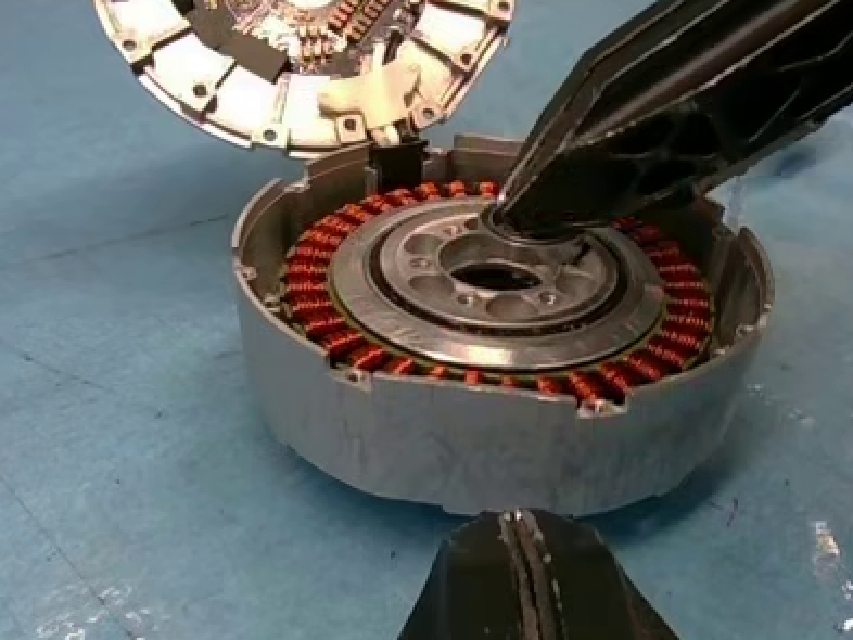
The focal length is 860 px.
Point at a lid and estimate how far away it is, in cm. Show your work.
Location: (307, 27)
Edges: (105, 28), (506, 28)
Apparent size = 506 - 105 = 401 px
Actual size ≈ 8.8 cm
Distance = focal length * actual size / apparent size = 860 * 8.8 / 401 = 18.9 cm
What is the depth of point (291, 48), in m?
0.19
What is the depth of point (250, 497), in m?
0.15
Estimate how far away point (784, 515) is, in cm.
15.0
